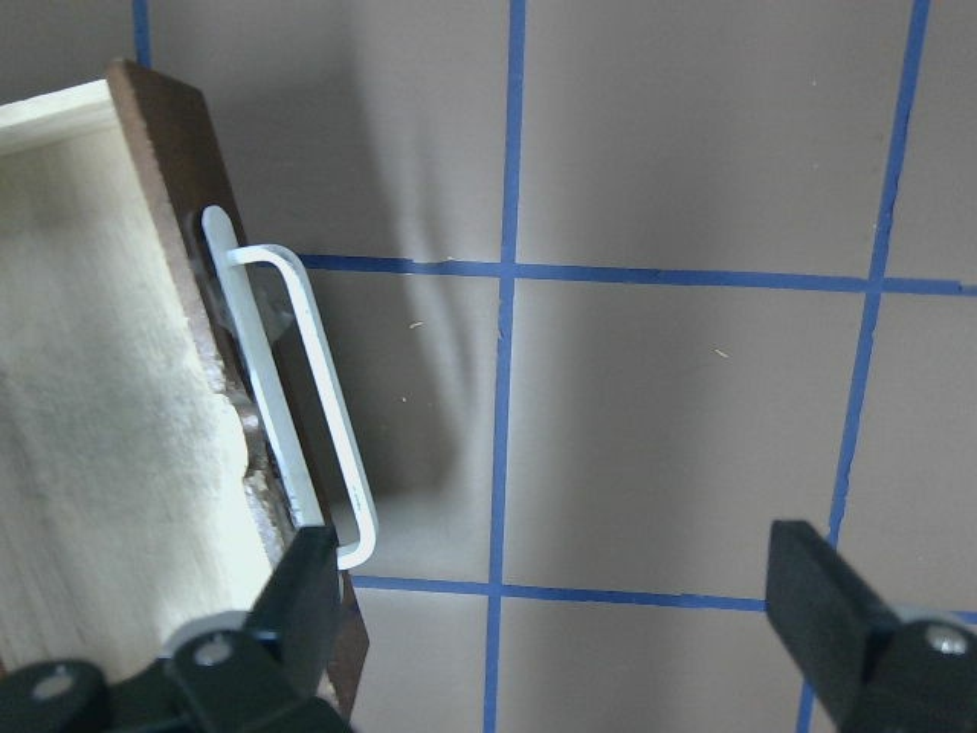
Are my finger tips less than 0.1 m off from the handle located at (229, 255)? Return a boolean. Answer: False
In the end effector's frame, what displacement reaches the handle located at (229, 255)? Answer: Left: 0.136 m, up: 0.053 m and forward: 0.171 m
